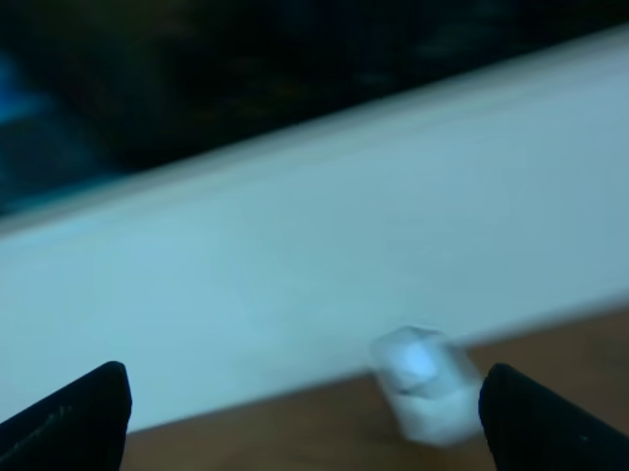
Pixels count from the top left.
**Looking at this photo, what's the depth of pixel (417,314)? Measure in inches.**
Close to 24.1 inches.

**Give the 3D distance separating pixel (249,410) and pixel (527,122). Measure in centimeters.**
Somewhere around 54.0 centimeters.

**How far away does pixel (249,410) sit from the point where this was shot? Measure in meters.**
0.633 meters.

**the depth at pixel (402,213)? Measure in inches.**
I'd say 21.0 inches.

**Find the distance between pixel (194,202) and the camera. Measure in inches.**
Approximately 19.4 inches.

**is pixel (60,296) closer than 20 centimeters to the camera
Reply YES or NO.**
NO

